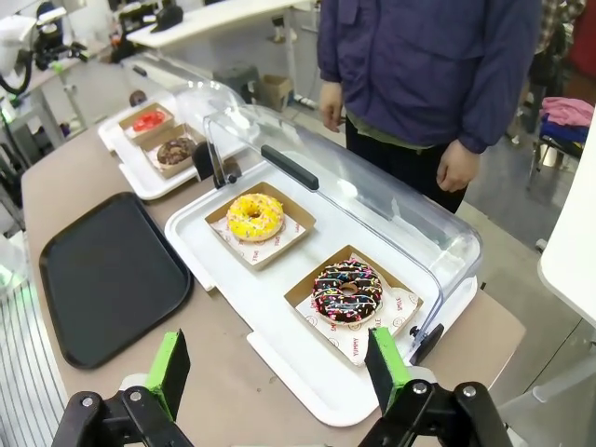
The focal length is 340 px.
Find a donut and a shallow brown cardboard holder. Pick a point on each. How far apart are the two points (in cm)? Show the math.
Donut: pixel (350, 275), depth: about 44.9 cm
Shallow brown cardboard holder: pixel (292, 209), depth: about 56.0 cm
Offset in the image plane: about 12.3 cm
Depth offset = 56.0 - 44.9 = 11.1 cm
Straight-line distance = sqrt(offset in the image plane^2 + depth offset^2) = sqrt(12.3^2 + 11.1^2) = 16.6 cm
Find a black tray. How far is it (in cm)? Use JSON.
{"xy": [115, 278], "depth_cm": 52.7}
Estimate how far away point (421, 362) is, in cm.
39.9
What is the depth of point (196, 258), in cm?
51.7
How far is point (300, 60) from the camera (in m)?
2.61
